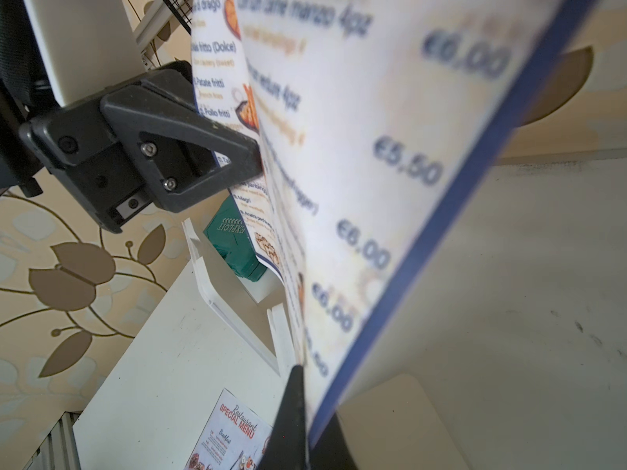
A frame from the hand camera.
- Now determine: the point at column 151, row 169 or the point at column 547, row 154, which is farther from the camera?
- the point at column 547, row 154
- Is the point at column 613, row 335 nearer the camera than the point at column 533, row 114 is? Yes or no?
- yes
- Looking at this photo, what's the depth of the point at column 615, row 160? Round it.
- approx. 33cm
